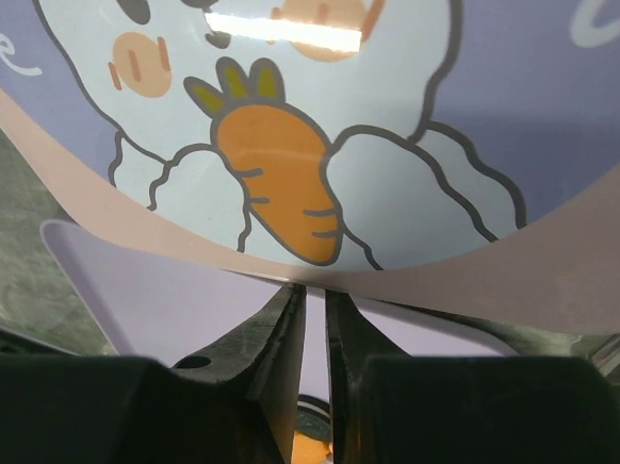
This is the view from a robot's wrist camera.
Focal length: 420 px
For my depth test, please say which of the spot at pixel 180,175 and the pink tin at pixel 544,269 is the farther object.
the spot at pixel 180,175

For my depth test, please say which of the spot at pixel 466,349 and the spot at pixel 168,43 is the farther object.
the spot at pixel 466,349

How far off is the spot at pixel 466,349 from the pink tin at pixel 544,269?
about 5.0 inches

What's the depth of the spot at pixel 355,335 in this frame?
about 3.6 inches

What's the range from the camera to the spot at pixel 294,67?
about 3.0 inches

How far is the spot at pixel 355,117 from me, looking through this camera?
about 3.1 inches

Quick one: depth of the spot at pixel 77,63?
about 3.7 inches

